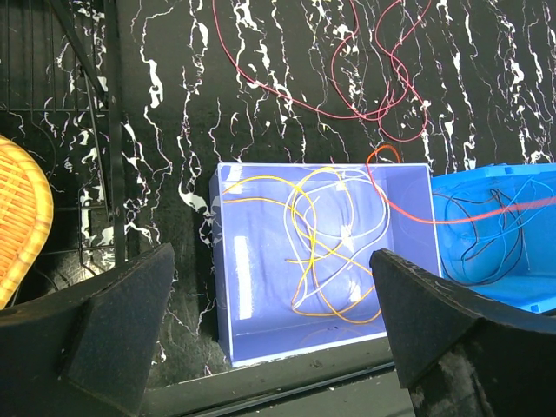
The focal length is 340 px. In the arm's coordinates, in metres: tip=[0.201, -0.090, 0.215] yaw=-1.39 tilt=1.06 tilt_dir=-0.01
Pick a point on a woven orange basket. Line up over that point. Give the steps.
Woven orange basket: pixel (26, 195)
Where the gripper would land: (219, 259)
Gap right in the picture ~ -0.144 m
Gap up in the picture ~ 0.044 m
Picture right, in the arm's axes = (cos(yaw), sin(yaw)) = (cos(-1.39), sin(-1.39)) = (0.180, -0.984)
Picture up, in the arm's axes = (-sin(yaw), cos(yaw)) = (0.984, 0.180)
Move = gap right * picture right + gap up * picture up = -0.144 * (0.180, -0.984) + 0.044 * (0.984, 0.180) = (0.017, 0.150) m
Goal = tip + move = (0.201, -0.090) + (0.017, 0.150) = (0.218, 0.060) m
Length of the move = sqrt(0.017**2 + 0.150**2) = 0.151 m
Lined up before the move (within 0.02 m)? 0.151 >= 0.02, so no
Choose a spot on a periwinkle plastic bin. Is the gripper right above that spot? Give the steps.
Periwinkle plastic bin: pixel (259, 327)
Where the gripper would land: (219, 259)
Gap right in the picture ~ 0.053 m
Gap up in the picture ~ -0.068 m
Picture right, in the arm's axes = (cos(yaw), sin(yaw)) = (cos(-1.39), sin(-1.39)) = (0.180, -0.984)
Picture up, in the arm's axes = (-sin(yaw), cos(yaw)) = (0.984, 0.180)
Move = gap right * picture right + gap up * picture up = 0.053 * (0.180, -0.984) + (-0.068) * (0.984, 0.180) = (-0.057, -0.064) m
Goal = tip + move = (0.201, -0.090) + (-0.057, -0.064) = (0.144, -0.154) m
Length of the move = sqrt((-0.057)**2 + (-0.064)**2) = 0.086 m
Lined up (within 0.02 m)? 0.086 >= 0.02, so no
